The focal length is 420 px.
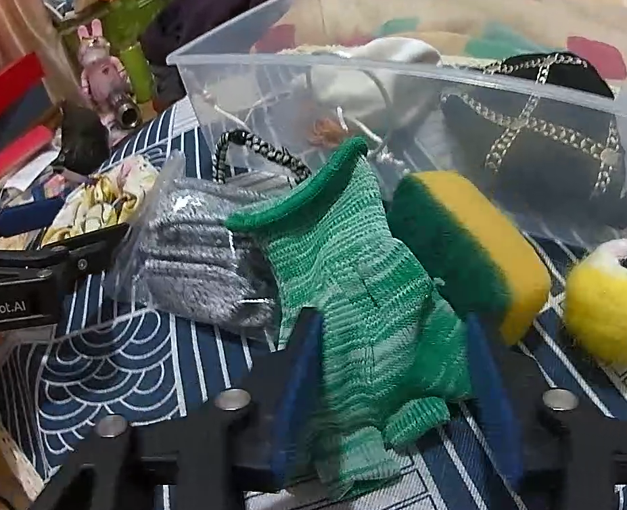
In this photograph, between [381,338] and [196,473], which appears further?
[381,338]

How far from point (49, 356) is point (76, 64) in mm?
1781

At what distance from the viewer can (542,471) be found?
59 millimetres

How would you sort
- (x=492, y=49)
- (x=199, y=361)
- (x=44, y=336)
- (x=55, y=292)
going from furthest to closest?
(x=492, y=49), (x=44, y=336), (x=199, y=361), (x=55, y=292)

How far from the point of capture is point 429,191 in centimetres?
12.7

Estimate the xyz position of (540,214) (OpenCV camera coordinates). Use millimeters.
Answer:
(90, -16, 149)

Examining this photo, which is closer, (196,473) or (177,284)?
(196,473)

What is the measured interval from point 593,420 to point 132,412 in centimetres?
15.4

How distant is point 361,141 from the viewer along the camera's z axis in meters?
0.139

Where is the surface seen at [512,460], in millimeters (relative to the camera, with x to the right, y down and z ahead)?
(35, 40, 65)

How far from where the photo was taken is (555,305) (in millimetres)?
138

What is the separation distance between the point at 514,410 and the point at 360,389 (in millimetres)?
48

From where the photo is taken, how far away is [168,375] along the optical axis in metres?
0.156

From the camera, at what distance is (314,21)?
284 mm

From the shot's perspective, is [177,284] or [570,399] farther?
[177,284]

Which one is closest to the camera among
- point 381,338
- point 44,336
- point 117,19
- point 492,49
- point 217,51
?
point 381,338

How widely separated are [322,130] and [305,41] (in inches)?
5.82

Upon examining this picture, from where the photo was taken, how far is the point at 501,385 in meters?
0.080

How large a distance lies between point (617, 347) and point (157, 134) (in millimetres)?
305

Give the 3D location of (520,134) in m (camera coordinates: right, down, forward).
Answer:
(0.071, -0.042, 0.127)

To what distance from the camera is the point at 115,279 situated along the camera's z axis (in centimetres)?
18.6

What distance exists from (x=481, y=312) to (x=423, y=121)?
0.077 meters

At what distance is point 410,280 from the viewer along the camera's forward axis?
116 mm
